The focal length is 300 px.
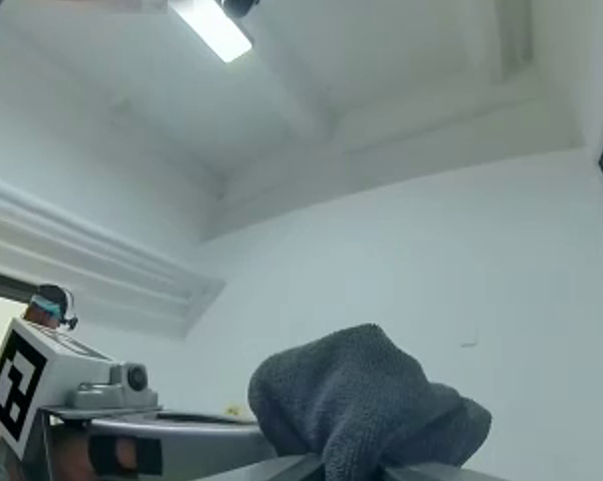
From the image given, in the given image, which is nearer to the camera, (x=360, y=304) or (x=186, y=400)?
(x=360, y=304)

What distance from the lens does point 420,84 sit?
2.29m

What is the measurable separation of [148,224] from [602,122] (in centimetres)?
315.4

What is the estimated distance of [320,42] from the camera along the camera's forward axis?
2114 mm

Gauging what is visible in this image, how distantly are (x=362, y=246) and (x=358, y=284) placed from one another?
255 millimetres

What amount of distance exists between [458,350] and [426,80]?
2095 millimetres

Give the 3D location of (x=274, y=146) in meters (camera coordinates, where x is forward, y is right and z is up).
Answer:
(2.880, -0.260, 0.884)

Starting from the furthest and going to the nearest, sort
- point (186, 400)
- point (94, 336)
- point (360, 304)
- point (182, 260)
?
point (182, 260)
point (186, 400)
point (94, 336)
point (360, 304)

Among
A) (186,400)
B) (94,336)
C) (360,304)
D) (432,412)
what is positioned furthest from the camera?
(186,400)

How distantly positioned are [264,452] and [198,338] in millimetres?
2610

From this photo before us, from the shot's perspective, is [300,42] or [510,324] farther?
[300,42]

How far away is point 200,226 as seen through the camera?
2942 mm

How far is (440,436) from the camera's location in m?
0.09

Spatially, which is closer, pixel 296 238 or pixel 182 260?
pixel 296 238

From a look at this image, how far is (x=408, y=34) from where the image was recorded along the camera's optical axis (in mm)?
1967

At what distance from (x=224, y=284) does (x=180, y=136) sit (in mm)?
1445

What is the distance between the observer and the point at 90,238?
1.92 meters

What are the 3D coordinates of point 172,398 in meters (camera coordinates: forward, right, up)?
(2.293, -1.145, -1.294)

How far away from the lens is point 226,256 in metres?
2.67

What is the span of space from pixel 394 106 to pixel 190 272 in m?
2.10

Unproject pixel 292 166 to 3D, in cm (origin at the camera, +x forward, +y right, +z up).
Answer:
(270.2, -8.4, 65.2)

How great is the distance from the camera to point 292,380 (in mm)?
114

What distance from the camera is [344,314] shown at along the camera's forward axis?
1.75 metres
